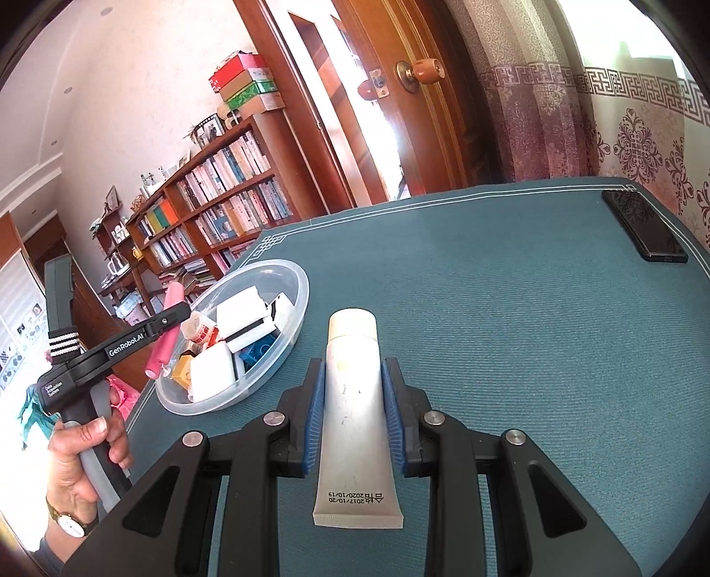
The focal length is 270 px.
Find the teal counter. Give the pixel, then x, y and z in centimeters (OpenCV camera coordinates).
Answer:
[510,310], at (12.9, 1.2, 19.3)

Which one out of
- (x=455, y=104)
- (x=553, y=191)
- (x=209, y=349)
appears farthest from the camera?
(x=455, y=104)

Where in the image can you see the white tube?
[355, 412]

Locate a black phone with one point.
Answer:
(644, 228)

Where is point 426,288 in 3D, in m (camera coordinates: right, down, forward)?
(0.073, -0.007, 0.255)

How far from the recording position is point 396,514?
8.0cm

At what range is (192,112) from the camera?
109.2 centimetres

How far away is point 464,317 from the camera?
0.689 ft

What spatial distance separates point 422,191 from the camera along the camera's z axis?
0.471 metres

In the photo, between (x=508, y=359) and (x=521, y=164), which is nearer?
(x=508, y=359)

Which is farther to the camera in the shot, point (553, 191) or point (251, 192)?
point (251, 192)

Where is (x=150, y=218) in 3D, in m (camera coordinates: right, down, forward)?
(-1.496, -0.579, 1.573)

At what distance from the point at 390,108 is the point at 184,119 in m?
1.473

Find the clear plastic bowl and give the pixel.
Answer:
(283, 283)

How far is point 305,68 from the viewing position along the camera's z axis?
933mm

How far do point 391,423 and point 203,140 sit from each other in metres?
1.543

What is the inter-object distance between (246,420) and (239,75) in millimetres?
1252

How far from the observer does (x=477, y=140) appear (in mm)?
639

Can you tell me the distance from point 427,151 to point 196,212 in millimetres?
1338

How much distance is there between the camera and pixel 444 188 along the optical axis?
20.54 inches

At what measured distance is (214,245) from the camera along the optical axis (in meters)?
1.488
